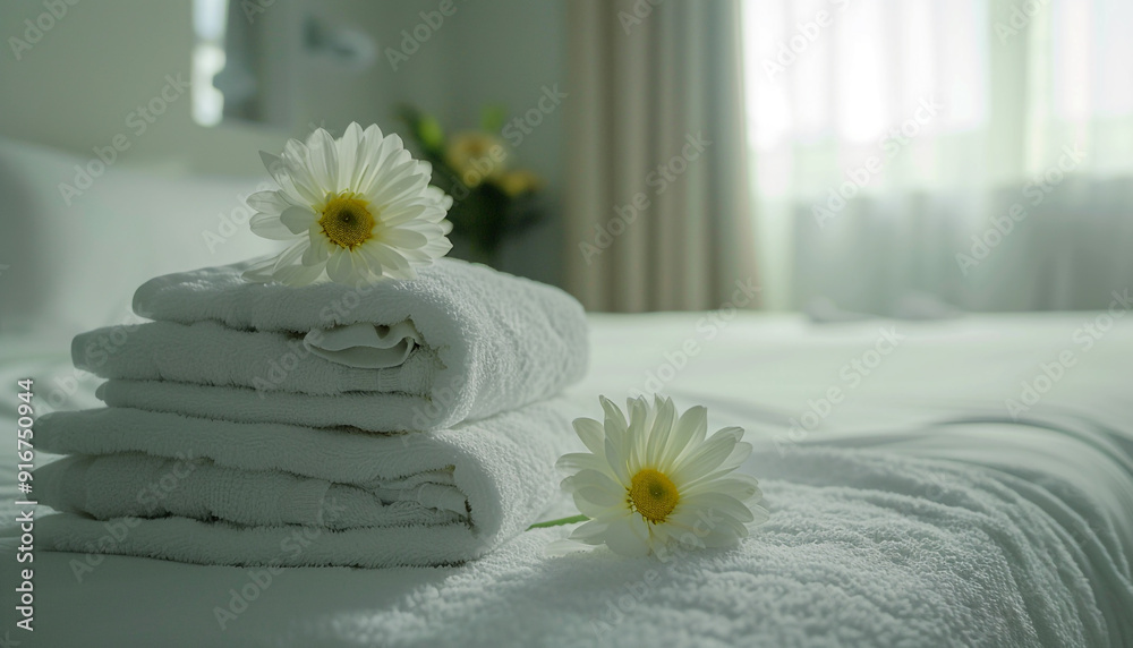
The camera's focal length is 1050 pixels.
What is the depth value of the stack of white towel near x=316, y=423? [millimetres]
Somewhere near 573 millimetres.

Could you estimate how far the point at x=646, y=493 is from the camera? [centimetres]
54.9 centimetres, roughly.

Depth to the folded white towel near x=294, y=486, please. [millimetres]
Its depth is about 567 millimetres.

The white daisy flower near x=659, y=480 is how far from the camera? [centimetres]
Its depth is about 55.2 centimetres.

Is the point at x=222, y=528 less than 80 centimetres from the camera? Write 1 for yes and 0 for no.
1

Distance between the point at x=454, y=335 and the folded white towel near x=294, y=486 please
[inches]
Around 4.8 inches.

